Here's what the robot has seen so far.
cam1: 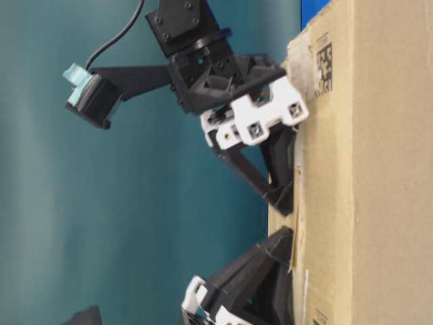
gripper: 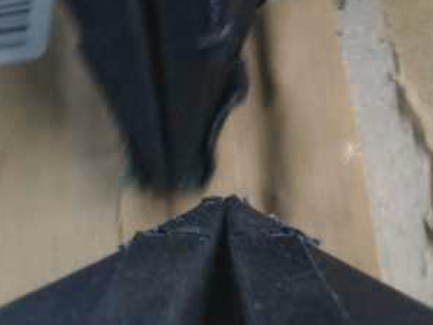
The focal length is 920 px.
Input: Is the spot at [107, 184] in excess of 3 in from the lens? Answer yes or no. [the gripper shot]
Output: yes
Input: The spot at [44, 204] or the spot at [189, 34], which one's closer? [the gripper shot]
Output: the spot at [189, 34]
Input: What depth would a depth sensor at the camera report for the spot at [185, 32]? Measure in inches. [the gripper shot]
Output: ~4.6 in
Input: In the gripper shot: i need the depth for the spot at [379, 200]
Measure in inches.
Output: ~5.1 in
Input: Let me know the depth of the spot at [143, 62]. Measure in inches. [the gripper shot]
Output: ~4.7 in
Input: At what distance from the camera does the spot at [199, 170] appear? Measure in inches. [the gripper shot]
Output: ~5.4 in
